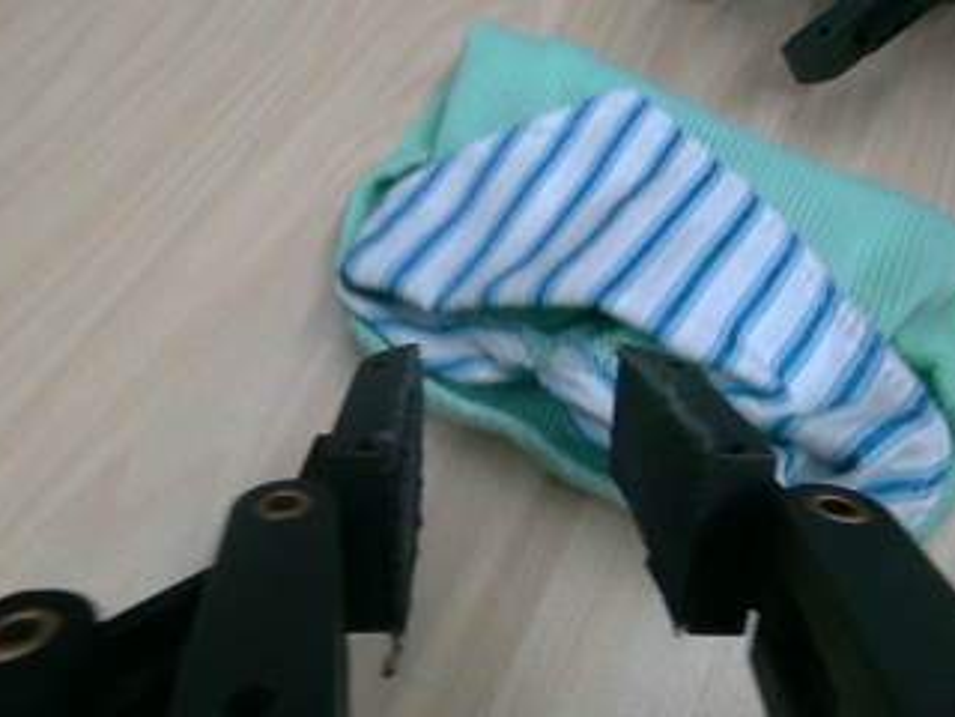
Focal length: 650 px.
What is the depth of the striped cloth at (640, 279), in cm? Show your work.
Actual size: about 14.4 cm
Edge pixels: (404, 178), (936, 407)
Size in pixels = sqrt((936 - 404)^2 + (407 - 178)^2) = 579 px
Distance = focal length * actual size / size in pixels = 650 * 14.4 / 579 = 16.2 cm
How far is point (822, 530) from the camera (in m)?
0.064
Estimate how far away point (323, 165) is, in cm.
20.8
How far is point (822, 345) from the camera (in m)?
0.146
